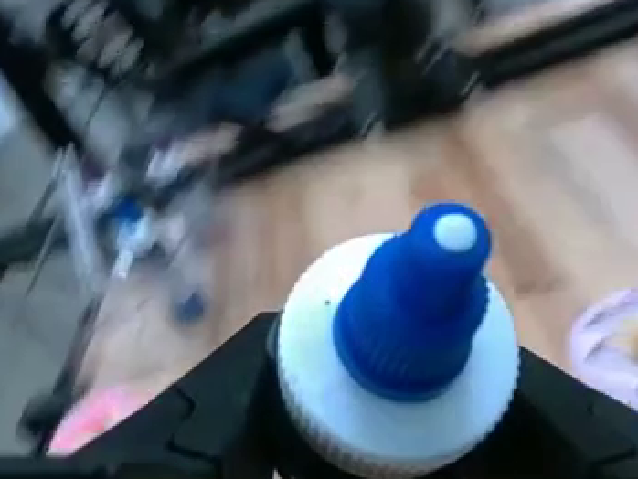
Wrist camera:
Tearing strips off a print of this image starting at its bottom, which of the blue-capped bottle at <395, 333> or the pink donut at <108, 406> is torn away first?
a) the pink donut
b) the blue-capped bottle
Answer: a)
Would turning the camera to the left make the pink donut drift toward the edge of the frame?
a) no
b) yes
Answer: a)
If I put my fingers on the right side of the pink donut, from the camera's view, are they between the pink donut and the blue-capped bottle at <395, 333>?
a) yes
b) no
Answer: a)
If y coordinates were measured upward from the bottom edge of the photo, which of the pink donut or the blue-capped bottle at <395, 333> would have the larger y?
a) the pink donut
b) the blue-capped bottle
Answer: b)
